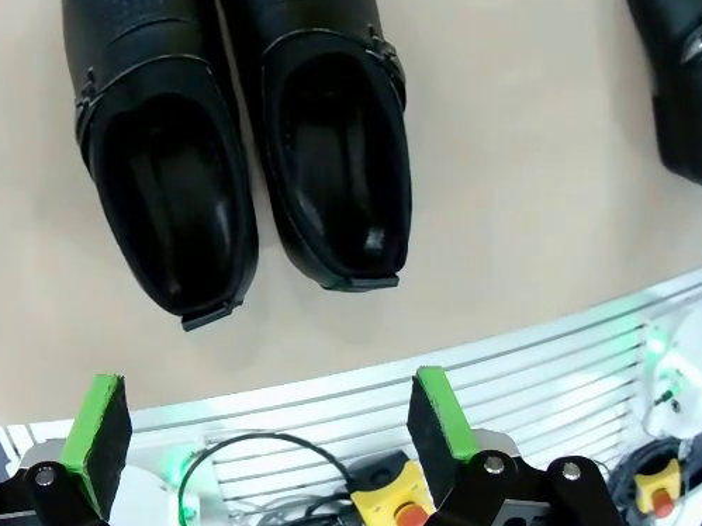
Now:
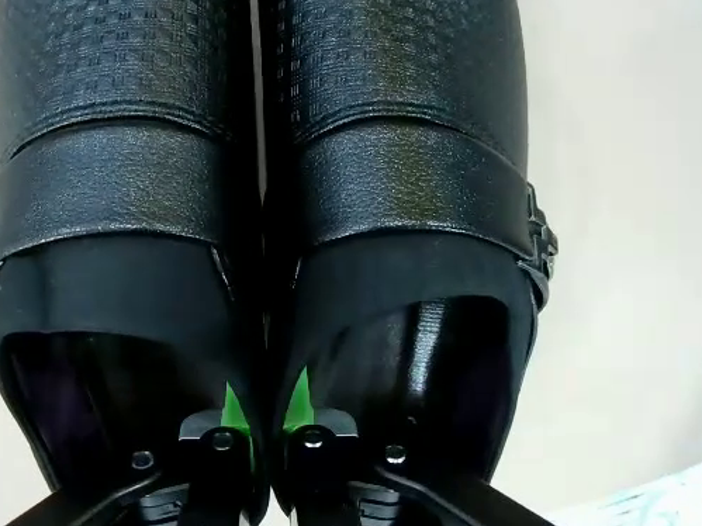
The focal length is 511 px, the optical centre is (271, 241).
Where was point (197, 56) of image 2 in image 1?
out of view
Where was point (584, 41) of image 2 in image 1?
out of view
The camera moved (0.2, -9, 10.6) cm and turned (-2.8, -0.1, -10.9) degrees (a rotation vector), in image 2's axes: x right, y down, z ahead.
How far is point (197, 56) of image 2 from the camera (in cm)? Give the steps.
Match in image 1: out of view, so can't triangulate
Estimated depth: about 11.4 cm
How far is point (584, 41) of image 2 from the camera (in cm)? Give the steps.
Match in image 1: out of view, so can't triangulate
Estimated depth: about 17.0 cm
